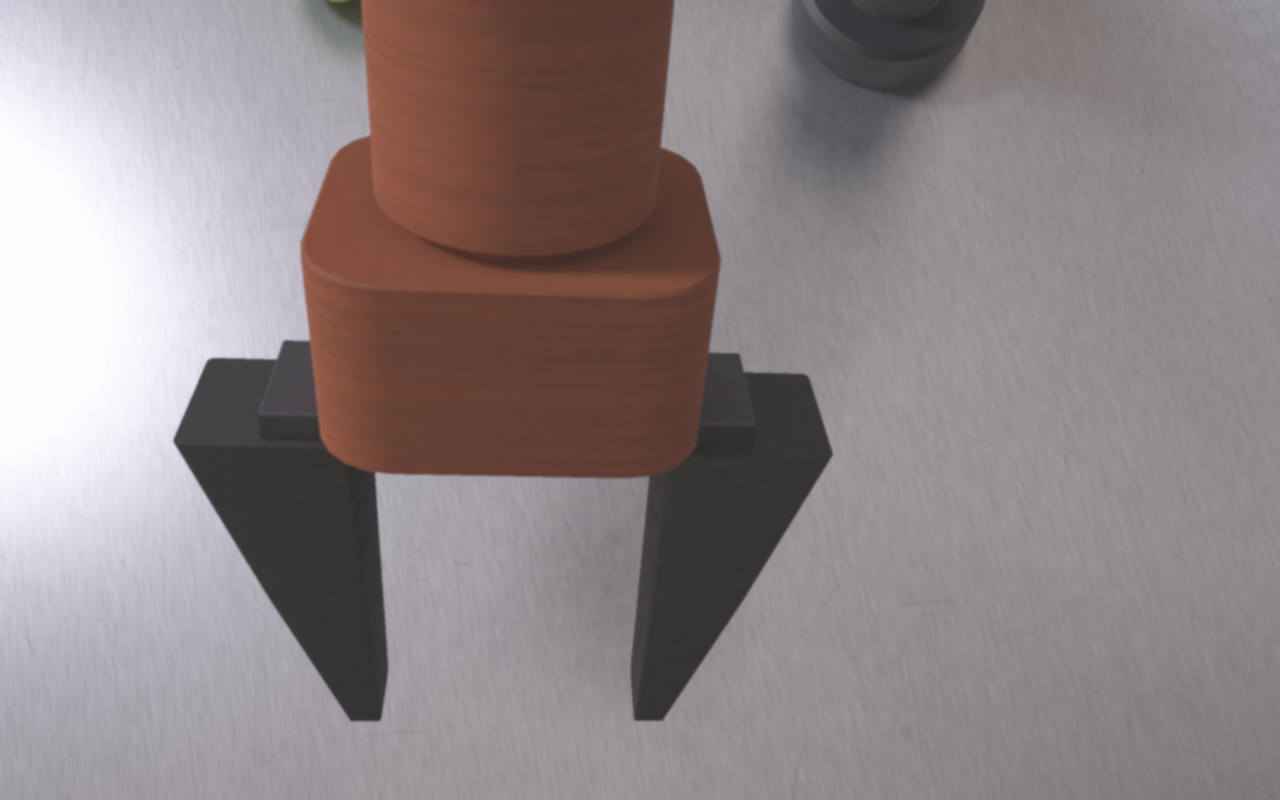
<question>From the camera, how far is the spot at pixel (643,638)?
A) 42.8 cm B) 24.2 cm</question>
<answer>B) 24.2 cm</answer>
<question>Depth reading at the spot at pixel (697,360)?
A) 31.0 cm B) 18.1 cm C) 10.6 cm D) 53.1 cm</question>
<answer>B) 18.1 cm</answer>
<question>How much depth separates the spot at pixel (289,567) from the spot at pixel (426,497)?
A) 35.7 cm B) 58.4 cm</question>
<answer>A) 35.7 cm</answer>
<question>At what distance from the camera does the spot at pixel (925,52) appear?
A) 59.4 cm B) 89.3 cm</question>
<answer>A) 59.4 cm</answer>
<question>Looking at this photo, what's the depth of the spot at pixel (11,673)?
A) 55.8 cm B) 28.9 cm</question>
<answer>A) 55.8 cm</answer>
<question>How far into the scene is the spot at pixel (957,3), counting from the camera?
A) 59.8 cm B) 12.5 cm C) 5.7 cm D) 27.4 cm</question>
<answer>A) 59.8 cm</answer>
